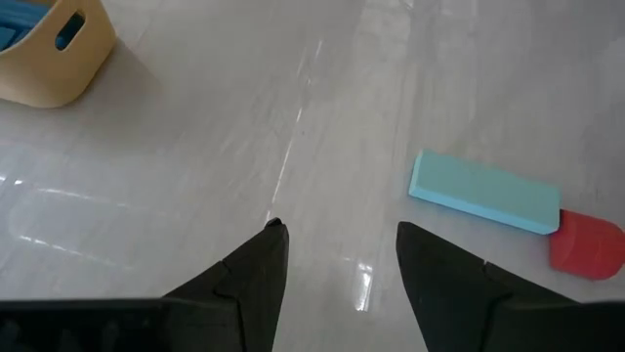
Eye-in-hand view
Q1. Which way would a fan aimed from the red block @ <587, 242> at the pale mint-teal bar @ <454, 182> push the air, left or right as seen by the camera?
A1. left

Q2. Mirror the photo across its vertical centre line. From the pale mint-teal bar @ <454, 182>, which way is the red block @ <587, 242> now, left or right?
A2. left

